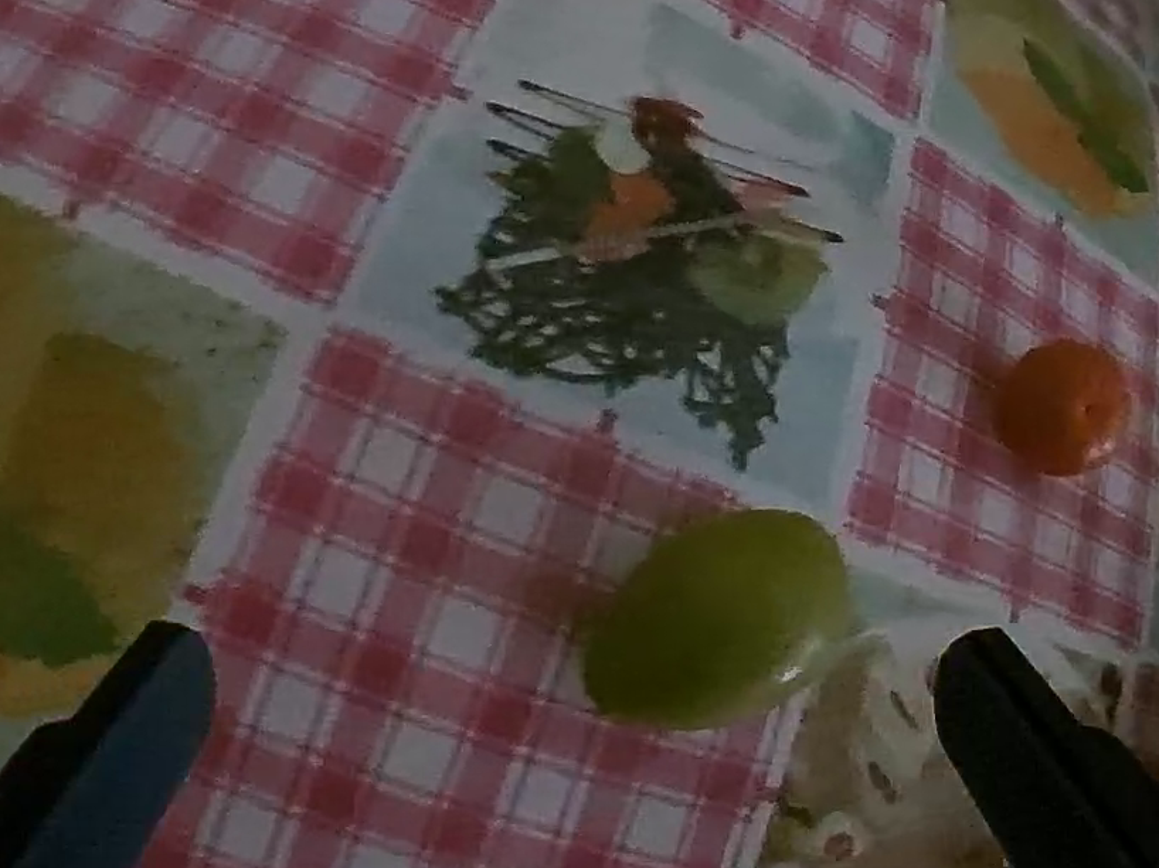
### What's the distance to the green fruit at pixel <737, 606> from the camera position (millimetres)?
Roughly 147 millimetres.

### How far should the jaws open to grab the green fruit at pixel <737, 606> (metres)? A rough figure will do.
About 0.05 metres.

